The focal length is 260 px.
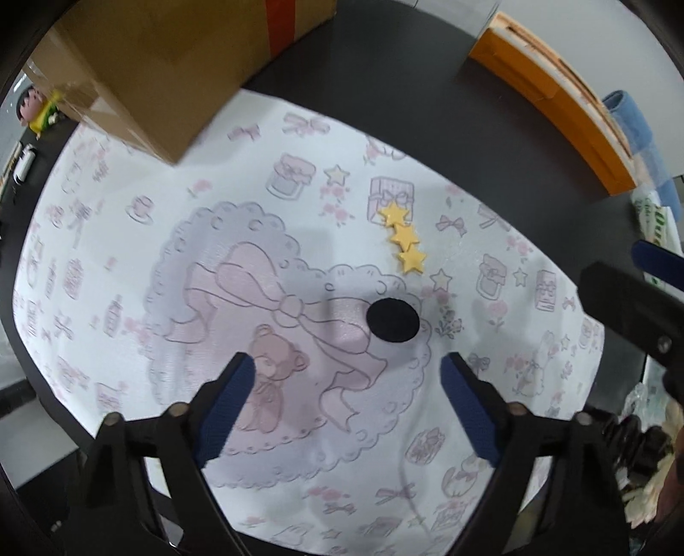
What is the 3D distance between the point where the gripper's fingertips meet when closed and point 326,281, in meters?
0.071

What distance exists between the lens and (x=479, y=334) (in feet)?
0.670

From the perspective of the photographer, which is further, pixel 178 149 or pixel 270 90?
pixel 270 90

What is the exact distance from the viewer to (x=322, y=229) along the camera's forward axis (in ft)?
0.628

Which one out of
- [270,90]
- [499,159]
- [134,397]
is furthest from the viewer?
[499,159]

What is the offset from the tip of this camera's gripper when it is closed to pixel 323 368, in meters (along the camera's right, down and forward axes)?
(-0.017, 0.028, 0.055)

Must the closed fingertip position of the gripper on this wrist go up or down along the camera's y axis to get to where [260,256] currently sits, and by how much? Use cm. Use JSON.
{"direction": "up", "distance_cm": 5.4}

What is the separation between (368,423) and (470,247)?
0.554ft

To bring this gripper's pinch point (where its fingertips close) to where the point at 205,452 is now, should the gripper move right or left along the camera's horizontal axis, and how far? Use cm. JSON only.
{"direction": "left", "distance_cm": 4.4}

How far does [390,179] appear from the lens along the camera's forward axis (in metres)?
0.202

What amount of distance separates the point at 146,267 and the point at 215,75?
0.170 metres

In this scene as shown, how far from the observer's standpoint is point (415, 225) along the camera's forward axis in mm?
202

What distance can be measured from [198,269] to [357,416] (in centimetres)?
16.7

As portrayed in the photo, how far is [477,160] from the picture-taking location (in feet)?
0.712

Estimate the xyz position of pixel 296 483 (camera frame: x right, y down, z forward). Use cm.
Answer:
(-4.4, 17.3, 17.5)

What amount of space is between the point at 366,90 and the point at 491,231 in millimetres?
181

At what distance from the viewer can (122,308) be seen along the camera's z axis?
0.537ft

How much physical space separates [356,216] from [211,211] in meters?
0.114

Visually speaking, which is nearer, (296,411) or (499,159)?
(296,411)

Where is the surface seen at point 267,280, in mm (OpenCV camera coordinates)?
(-58, -2, 184)

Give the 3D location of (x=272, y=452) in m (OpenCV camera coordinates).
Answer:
(-0.061, 0.138, 0.175)

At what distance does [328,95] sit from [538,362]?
0.340m

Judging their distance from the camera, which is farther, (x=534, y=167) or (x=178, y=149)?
(x=534, y=167)

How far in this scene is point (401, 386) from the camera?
7.56 inches

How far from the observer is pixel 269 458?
0.174 meters

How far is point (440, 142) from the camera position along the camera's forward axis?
21.2 centimetres

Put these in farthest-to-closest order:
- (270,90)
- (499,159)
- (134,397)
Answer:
(499,159)
(270,90)
(134,397)
